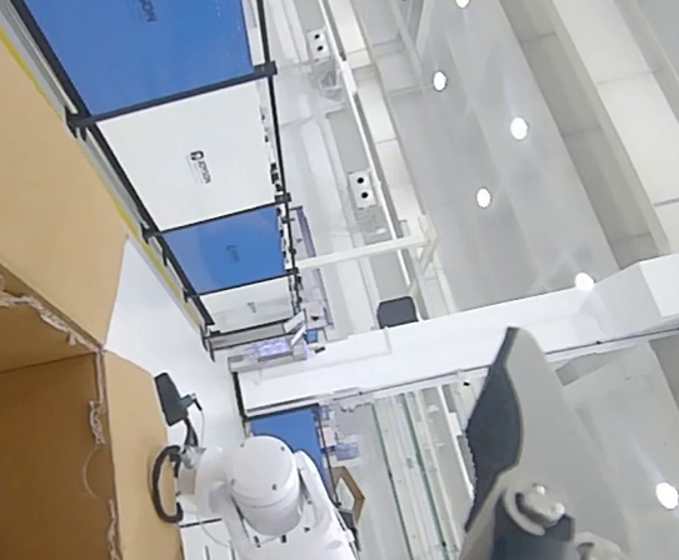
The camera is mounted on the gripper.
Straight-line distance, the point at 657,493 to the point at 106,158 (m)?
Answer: 6.49 meters
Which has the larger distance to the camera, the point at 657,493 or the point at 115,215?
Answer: the point at 657,493
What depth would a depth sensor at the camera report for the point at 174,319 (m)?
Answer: 5.02 meters
